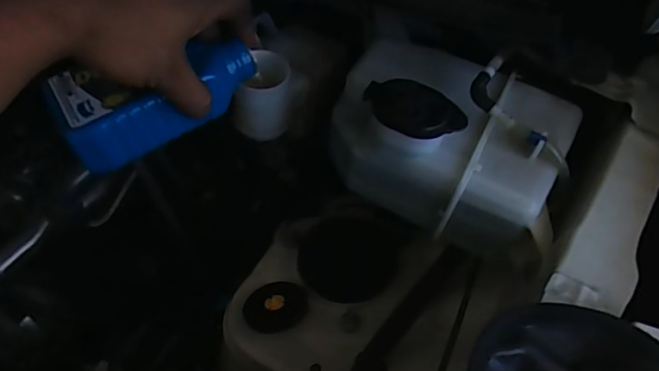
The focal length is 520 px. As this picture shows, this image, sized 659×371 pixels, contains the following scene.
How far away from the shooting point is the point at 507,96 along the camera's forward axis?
1.244ft

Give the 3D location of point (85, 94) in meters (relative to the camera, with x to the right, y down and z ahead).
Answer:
(-0.164, -0.061, 0.348)

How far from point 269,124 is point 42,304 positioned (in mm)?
357

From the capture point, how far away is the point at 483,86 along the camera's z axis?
1.155 feet

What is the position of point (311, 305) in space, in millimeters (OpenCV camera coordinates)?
(-15, 104, 448)

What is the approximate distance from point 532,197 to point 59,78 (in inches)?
12.94

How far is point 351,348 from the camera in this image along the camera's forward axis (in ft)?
1.453

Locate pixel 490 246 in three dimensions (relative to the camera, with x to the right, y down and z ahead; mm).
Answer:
(117, 44, 377)

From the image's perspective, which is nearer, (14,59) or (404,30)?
(14,59)

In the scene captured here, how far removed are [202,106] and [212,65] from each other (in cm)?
3.9

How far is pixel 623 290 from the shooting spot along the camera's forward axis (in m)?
0.309

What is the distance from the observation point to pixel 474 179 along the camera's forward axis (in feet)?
1.105

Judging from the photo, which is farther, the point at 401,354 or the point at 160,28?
the point at 401,354

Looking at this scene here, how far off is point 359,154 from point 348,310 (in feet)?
0.498

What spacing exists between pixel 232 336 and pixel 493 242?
237mm

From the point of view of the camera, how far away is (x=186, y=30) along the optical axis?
31.0 cm

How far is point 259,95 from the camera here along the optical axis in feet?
1.355

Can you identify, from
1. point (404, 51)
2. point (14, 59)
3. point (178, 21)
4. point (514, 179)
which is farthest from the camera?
point (404, 51)

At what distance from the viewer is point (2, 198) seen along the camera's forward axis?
0.515 m

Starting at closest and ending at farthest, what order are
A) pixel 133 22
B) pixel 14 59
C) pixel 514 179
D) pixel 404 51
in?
1. pixel 14 59
2. pixel 133 22
3. pixel 514 179
4. pixel 404 51

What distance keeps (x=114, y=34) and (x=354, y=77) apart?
0.594ft

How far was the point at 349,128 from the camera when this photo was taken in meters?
0.381

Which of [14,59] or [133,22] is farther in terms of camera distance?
[133,22]
